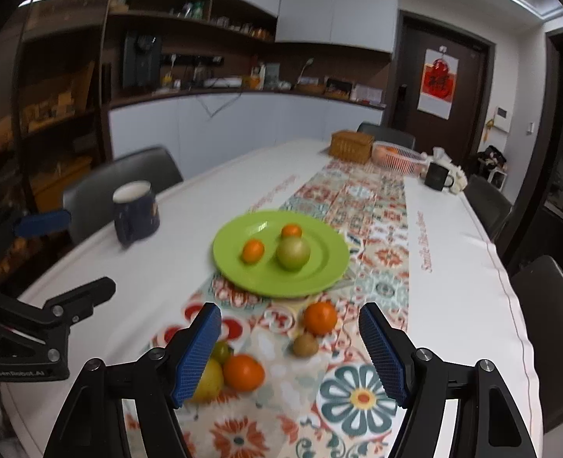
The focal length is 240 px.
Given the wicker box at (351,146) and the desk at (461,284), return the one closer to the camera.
desk
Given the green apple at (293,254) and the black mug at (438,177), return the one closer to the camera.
green apple
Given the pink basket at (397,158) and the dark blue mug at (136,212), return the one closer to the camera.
dark blue mug
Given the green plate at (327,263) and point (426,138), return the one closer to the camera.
green plate at (327,263)
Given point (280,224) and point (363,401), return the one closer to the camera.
point (363,401)
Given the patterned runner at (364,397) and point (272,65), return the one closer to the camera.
patterned runner at (364,397)
